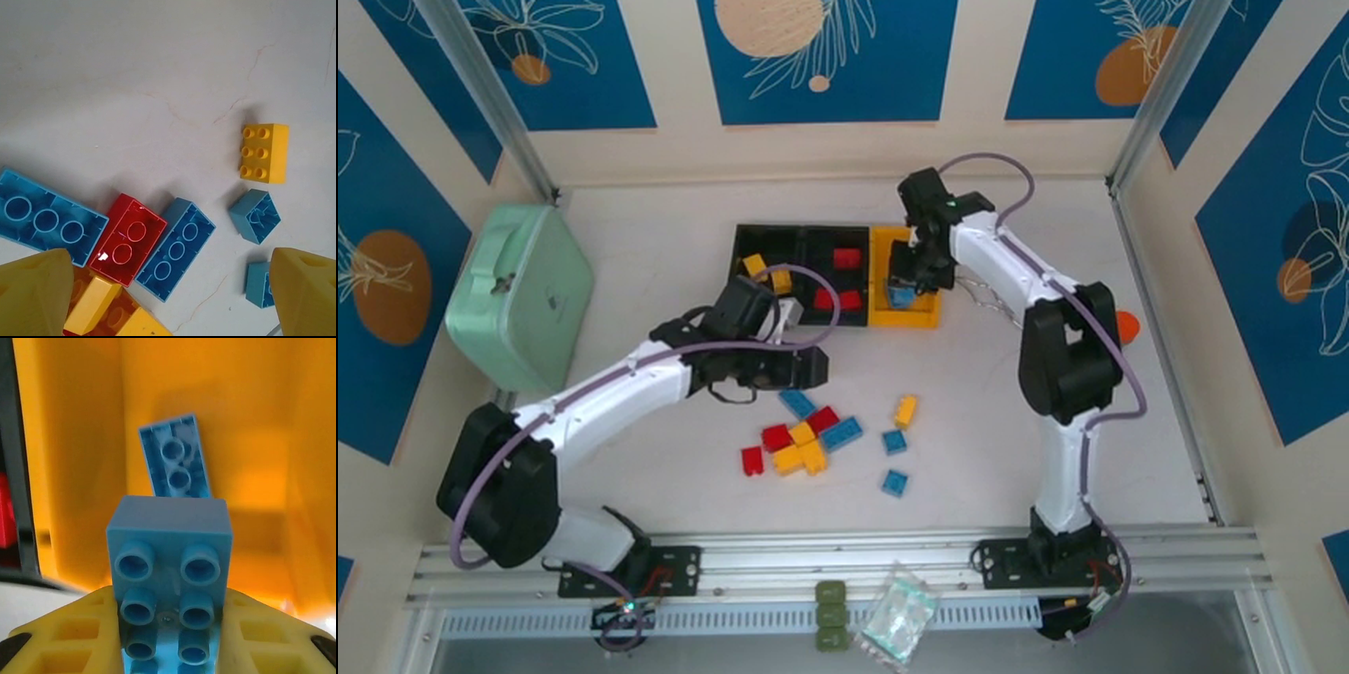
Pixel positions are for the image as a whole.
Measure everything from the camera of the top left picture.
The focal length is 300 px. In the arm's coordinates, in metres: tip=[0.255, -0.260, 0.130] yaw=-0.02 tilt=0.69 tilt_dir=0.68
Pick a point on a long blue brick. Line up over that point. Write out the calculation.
Long blue brick: pixel (40, 219)
Where the gripper would land: (85, 211)
Error right in the picture ~ -0.024 m
Error up in the picture ~ -0.001 m
Picture right, in the arm's axes = (cos(yaw), sin(yaw)) = (cos(-0.02), sin(-0.02)) = (1.000, -0.020)
Picture up, in the arm's axes = (-sin(yaw), cos(yaw)) = (0.020, 1.000)
Move = error right * picture right + error up * picture up = -0.024 * (1.000, -0.020) + (-0.001) * (0.020, 1.000) = (-0.024, -0.001) m
Goal = tip + move = (0.255, -0.260) + (-0.024, -0.001) = (0.231, -0.261) m
Distance to move = sqrt((-0.024)**2 + (-0.001)**2) = 0.024 m
Lined up before moving (within 0.02 m)? 0.024 >= 0.02, so no
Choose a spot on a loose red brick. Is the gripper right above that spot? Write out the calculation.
Loose red brick: pixel (128, 238)
Where the gripper would land: (85, 211)
Error right in the picture ~ 0.026 m
Error up in the picture ~ -0.020 m
Picture right, in the arm's axes = (cos(yaw), sin(yaw)) = (cos(-0.02), sin(-0.02)) = (1.000, -0.020)
Picture up, in the arm's axes = (-sin(yaw), cos(yaw)) = (0.020, 1.000)
Move = error right * picture right + error up * picture up = 0.026 * (1.000, -0.020) + (-0.020) * (0.020, 1.000) = (0.026, -0.021) m
Goal = tip + move = (0.255, -0.260) + (0.026, -0.021) = (0.281, -0.281) m
Distance to move = sqrt(0.026**2 + (-0.021)**2) = 0.033 m
Lined up (within 0.02 m)? 0.033 >= 0.02, so no
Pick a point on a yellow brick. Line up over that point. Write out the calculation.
Yellow brick: pixel (264, 152)
Where the gripper would land: (85, 211)
Error right in the picture ~ 0.140 m
Error up in the picture ~ 0.031 m
Picture right, in the arm's axes = (cos(yaw), sin(yaw)) = (cos(-0.02), sin(-0.02)) = (1.000, -0.020)
Picture up, in the arm's axes = (-sin(yaw), cos(yaw)) = (0.020, 1.000)
Move = error right * picture right + error up * picture up = 0.140 * (1.000, -0.020) + 0.031 * (0.020, 1.000) = (0.141, 0.028) m
Goal = tip + move = (0.255, -0.260) + (0.141, 0.028) = (0.396, -0.232) m
Distance to move = sqrt(0.141**2 + 0.028**2) = 0.144 m
Lined up before moving (within 0.02 m)? 0.144 >= 0.02, so no
